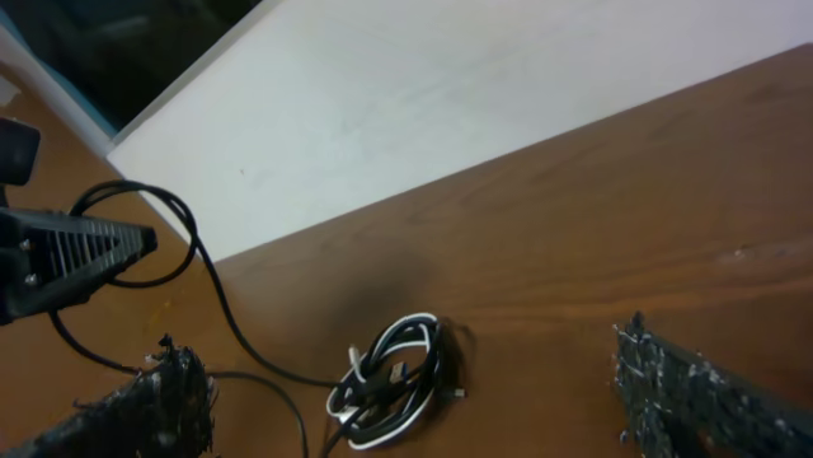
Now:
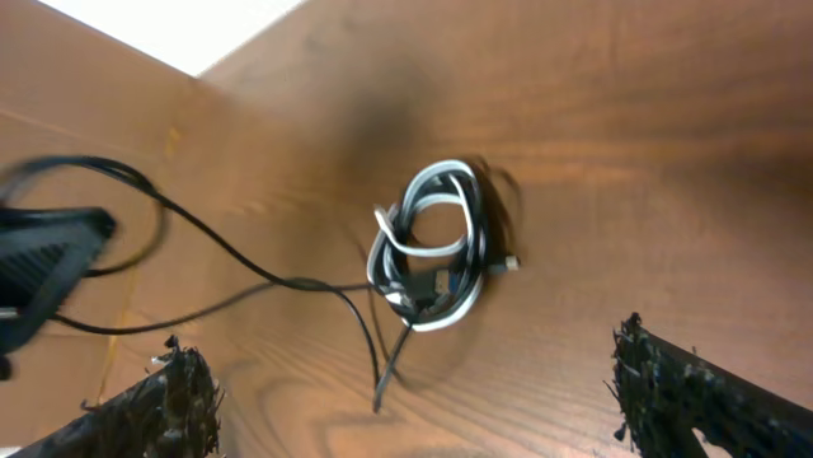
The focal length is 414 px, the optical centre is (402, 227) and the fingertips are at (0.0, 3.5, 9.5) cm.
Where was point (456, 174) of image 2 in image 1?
[424, 321]
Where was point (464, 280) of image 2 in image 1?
[415, 394]
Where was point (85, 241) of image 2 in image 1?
[131, 244]
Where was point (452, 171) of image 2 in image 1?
[423, 319]
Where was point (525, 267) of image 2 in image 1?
[471, 396]
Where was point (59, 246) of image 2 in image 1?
[110, 240]
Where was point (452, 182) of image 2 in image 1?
[420, 327]
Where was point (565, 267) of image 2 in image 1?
[506, 395]
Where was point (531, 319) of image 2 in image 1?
[473, 442]
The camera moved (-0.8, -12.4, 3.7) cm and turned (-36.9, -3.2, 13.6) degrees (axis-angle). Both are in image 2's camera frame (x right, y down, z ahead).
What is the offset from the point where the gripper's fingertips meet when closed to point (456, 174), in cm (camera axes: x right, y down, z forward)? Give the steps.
Match in image 1: (424, 321)
Lens distortion: small
With the camera's turn undone = (424, 321) rotated by (36.9, 3.2, -13.6) degrees = (439, 32)
Parallax in y = 32 − 174 = -142 px
Pixels from centre = 32 − 227 = -195 px
Depth = (focal length × move down − pixels from centre × move ahead) ÷ parallax = (414 × (-12.4) − (-195) × 3.7) ÷ (-142) = (-5133.6 − (-721.5)) ÷ (-142) = -4412.1 ÷ (-142) = 31.1 cm
Right of the camera = (x − centre x) × depth ÷ focal length = (456 − 402) × 31.1 ÷ 414 = 4.1 cm
Down from the camera = (y − centre y) × depth ÷ focal length = (174 − 227) × 31.1 ÷ 414 = -4.0 cm
Offset = (right, down, depth) − fingertips = (4.1, -4.0, 31.1) − (0.0, 3.5, 9.5) = (4.1, -7.5, 21.6) cm
Between the fingers? no
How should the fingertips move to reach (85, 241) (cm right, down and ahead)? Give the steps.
Match in image 1: (131, 244)
Lens distortion: small
With the camera's turn undone = (131, 244) rotated by (36.9, 3.2, -13.6) degrees = (106, 27)
Parallax in y = 27 − 241 = -214 px
Pixels from centre = 27 − 227 = -200 px
Depth = (focal length × move down − pixels from centre × move ahead) ÷ parallax = (414 × (-12.4) − (-200) × 3.7) ÷ (-214) = (-5133.6 − (-740)) ÷ (-214) = -4393.6 ÷ (-214) = 20.5 cm
Right of the camera ≈ -15.9 cm
Down from the camera ≈ 0.7 cm
Offset = (right, down, depth) − fingertips = (-15.9, 0.7, 20.5) − (0.0, 3.5, 9.5) = (-15.9, -2.8, 11.0) cm
Between the fingers? no
